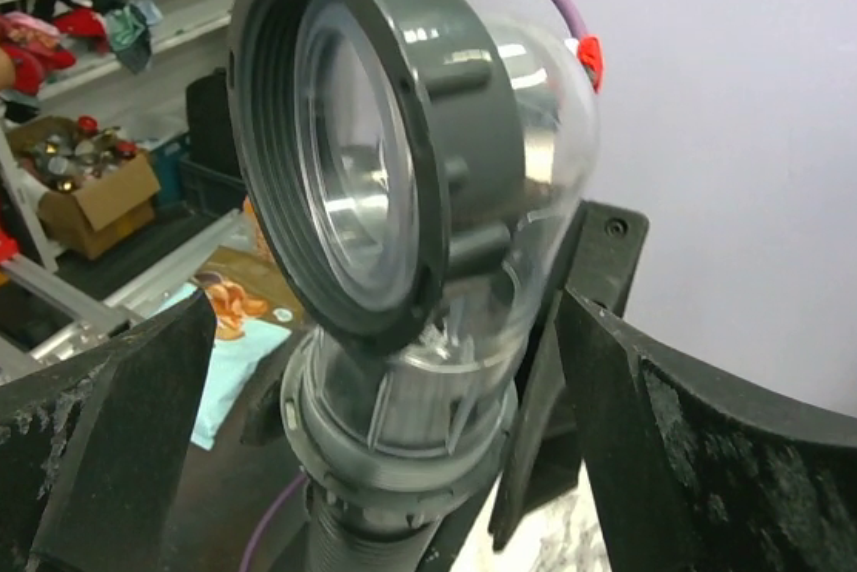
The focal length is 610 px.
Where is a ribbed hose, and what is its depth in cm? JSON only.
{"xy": [349, 563], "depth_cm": 20.6}
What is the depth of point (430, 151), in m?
0.08
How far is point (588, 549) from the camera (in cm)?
65.7
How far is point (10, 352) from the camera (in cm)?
78.6
